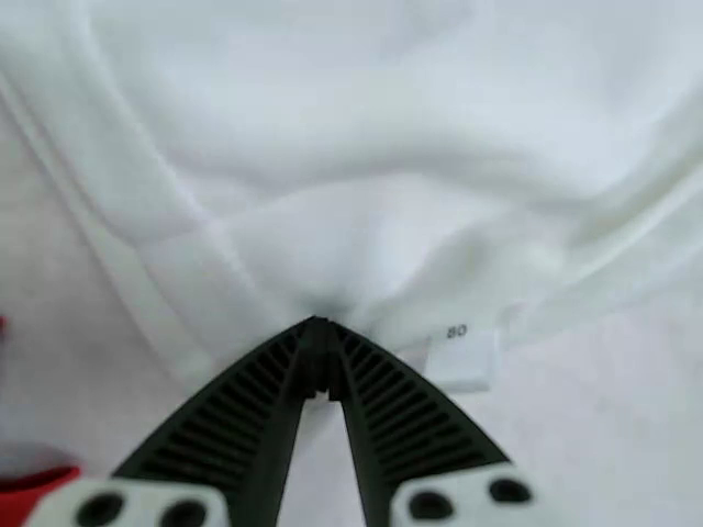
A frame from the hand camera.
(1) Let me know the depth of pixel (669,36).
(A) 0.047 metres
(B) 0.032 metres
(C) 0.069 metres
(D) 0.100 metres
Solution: (D)
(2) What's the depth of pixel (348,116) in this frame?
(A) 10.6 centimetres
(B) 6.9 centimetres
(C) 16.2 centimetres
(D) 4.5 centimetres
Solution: (A)
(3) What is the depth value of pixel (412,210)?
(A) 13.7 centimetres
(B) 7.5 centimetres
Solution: (A)
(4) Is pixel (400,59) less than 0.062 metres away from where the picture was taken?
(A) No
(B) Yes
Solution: (A)
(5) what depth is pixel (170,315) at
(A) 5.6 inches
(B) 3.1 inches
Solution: (A)
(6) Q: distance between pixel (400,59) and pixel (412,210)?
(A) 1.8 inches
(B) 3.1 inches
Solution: (A)
